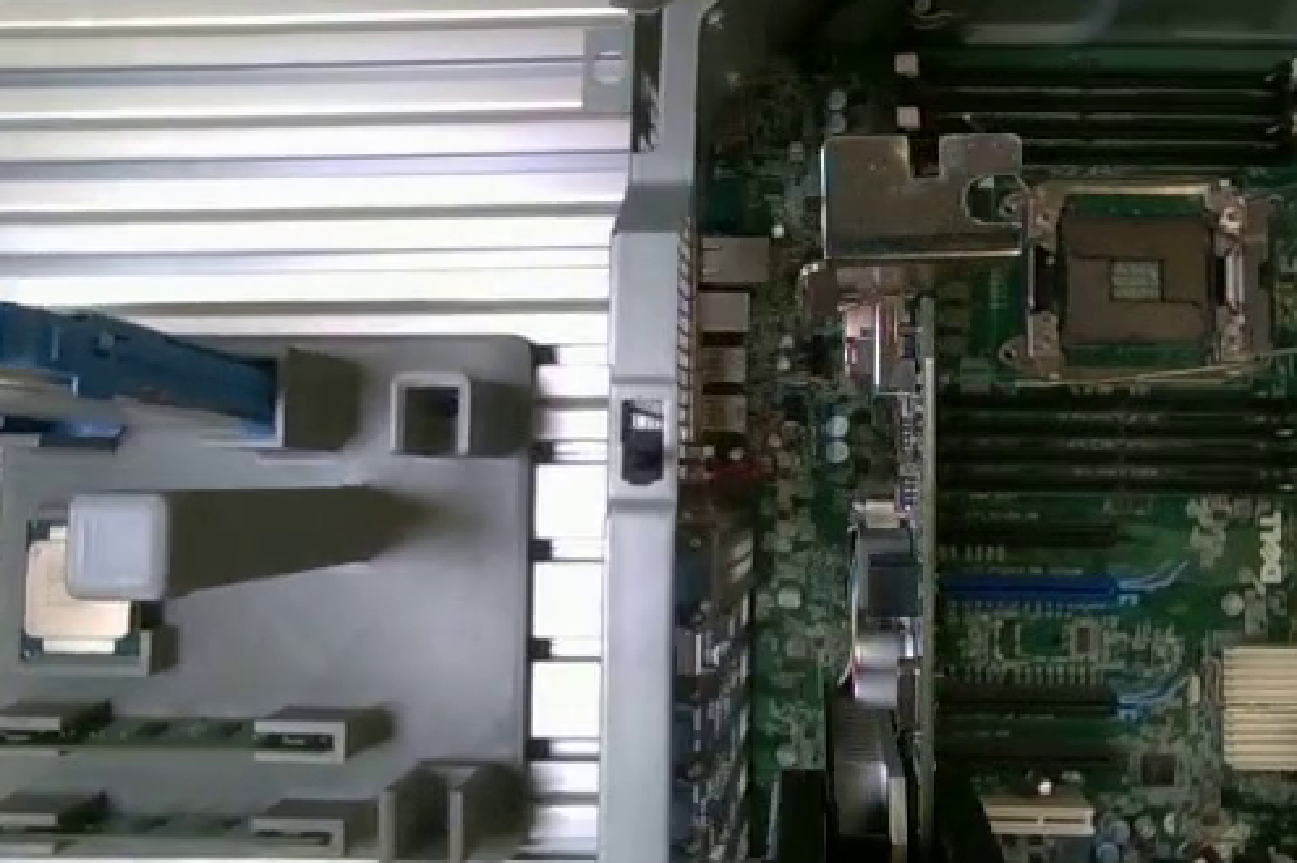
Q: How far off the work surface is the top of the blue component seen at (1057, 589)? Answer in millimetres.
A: 19 millimeters
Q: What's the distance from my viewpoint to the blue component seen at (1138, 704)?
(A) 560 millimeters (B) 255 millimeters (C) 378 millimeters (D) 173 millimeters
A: (C) 378 millimeters
